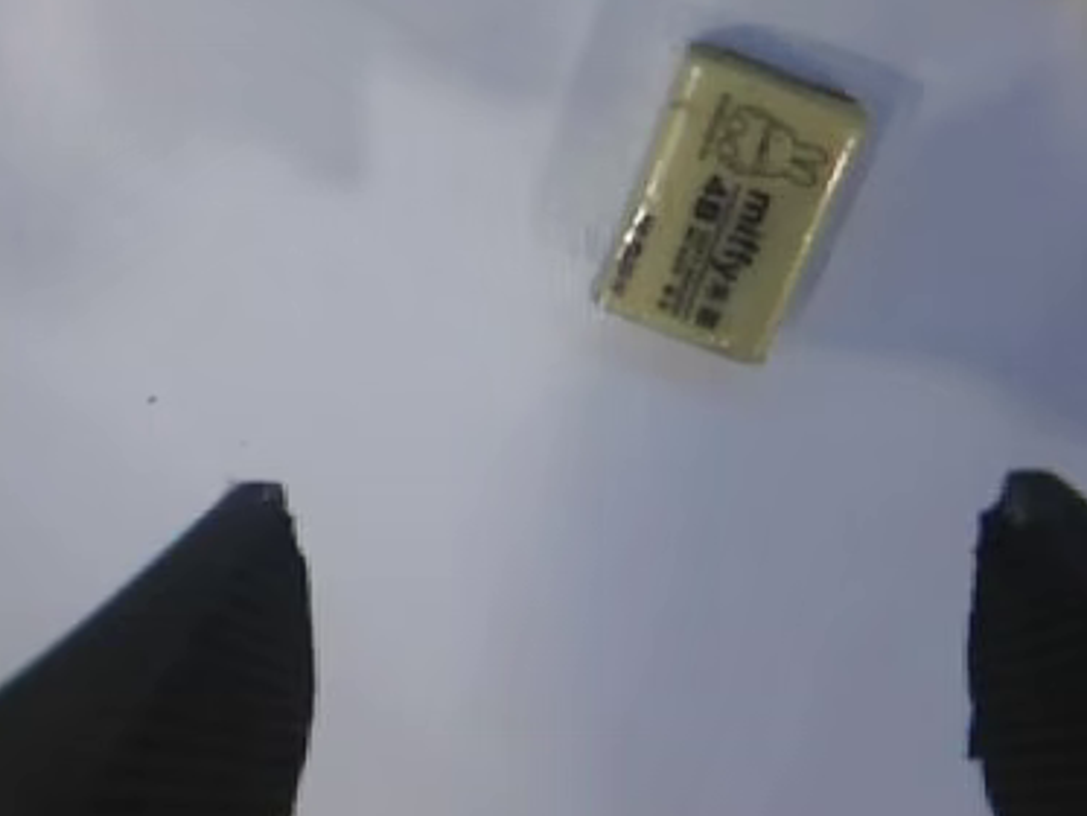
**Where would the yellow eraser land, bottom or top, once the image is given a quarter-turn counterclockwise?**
top

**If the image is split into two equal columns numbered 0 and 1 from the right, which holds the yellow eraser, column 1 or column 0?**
column 0

